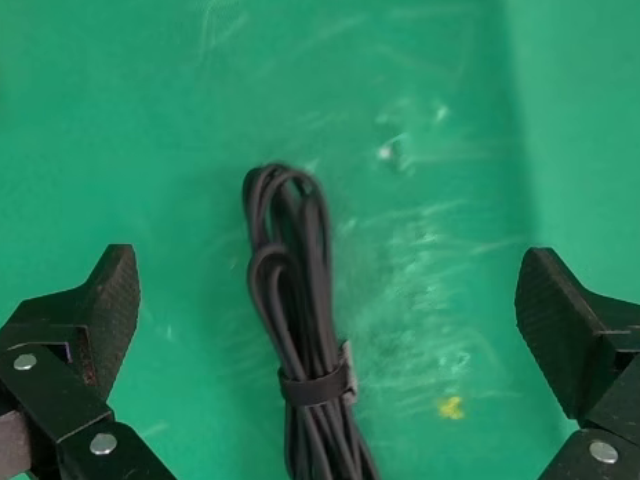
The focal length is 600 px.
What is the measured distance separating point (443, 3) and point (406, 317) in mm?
135

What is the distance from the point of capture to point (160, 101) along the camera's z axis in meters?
0.269

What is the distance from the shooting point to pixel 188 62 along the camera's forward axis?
263mm

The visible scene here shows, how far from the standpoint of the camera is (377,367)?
28.2cm

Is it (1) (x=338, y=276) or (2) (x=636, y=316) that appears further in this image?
(1) (x=338, y=276)

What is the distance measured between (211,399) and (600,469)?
0.791 feet

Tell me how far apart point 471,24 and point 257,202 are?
0.114 meters

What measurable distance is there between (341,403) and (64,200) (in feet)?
0.540

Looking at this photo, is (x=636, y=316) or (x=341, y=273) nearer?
(x=636, y=316)

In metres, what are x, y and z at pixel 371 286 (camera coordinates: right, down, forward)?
(0.023, 0.021, 0.273)

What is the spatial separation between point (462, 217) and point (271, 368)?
0.379 feet

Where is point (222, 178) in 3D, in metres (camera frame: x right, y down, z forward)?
(-0.045, -0.028, 0.273)

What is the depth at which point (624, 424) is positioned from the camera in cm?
9.3

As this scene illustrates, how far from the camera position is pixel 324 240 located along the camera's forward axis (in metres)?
0.263

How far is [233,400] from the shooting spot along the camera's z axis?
299 mm

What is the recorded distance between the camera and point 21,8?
0.269m

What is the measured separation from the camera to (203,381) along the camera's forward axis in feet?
0.979

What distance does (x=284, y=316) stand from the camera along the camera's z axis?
270mm

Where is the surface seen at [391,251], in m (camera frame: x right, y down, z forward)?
(0.031, 0.005, 0.269)

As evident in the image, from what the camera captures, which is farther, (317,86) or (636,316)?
(317,86)

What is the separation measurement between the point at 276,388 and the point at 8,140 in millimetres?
178
